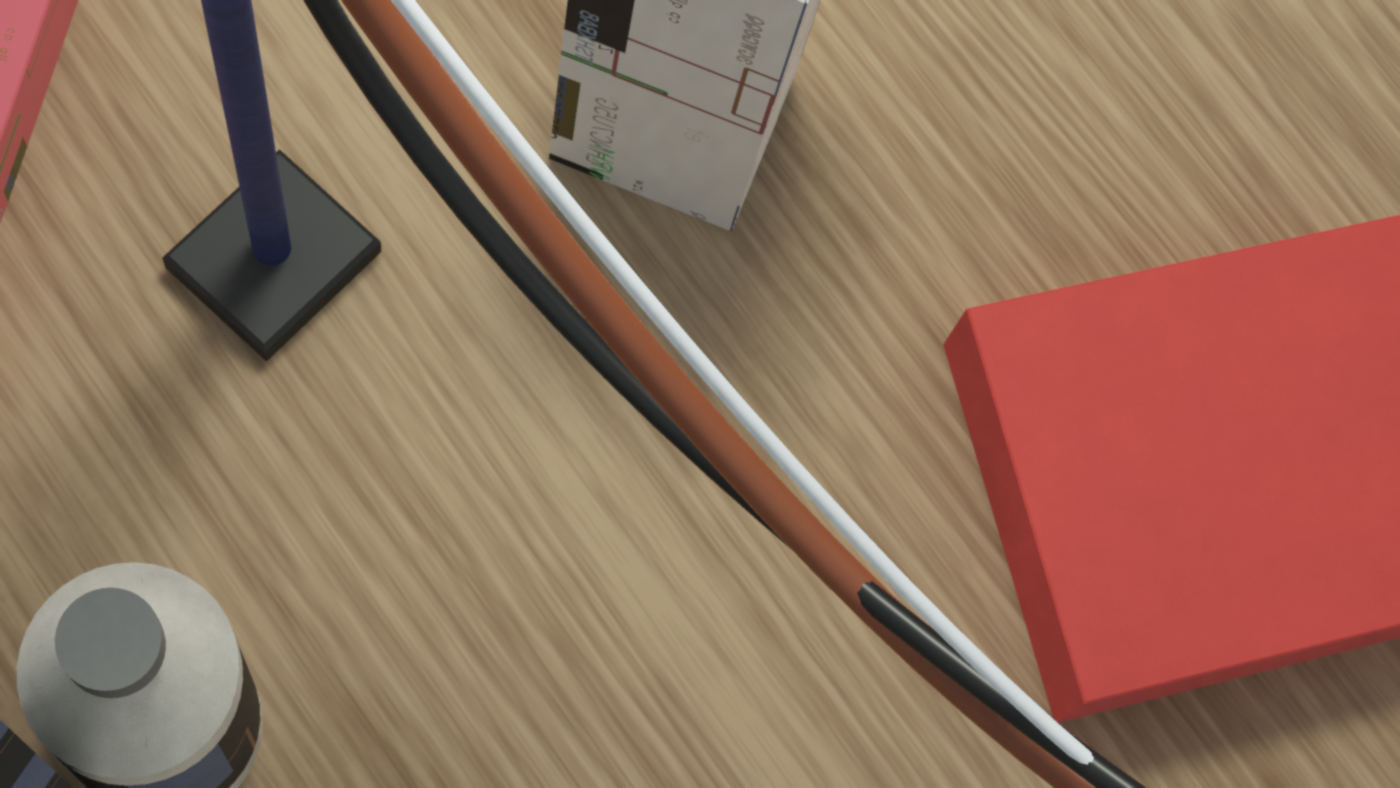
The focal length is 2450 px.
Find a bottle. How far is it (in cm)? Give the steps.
Pixel: (140, 682)
Edges: (17, 675), (250, 675)
Span in the image = 250 − 17 = 233 px
True span ≈ 7.0 cm
Depth = focal length × true span ÷ span in the image = 2450 × 7.0 ÷ 233 = 73.6 cm
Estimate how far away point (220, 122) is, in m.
0.920
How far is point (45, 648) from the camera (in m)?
0.731
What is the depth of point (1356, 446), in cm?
88.3
